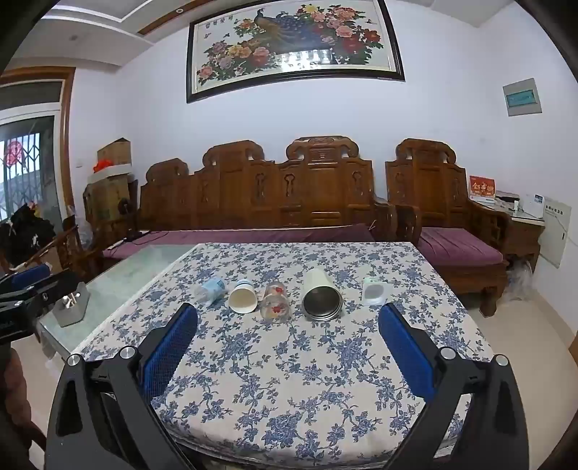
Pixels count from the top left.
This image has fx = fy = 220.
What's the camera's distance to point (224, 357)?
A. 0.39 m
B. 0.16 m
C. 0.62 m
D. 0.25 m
A
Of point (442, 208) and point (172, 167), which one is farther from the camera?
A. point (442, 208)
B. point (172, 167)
B
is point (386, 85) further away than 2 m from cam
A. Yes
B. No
B
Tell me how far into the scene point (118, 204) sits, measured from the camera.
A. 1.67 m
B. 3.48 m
A
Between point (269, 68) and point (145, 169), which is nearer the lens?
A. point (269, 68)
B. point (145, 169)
A
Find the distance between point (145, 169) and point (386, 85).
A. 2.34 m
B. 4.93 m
A
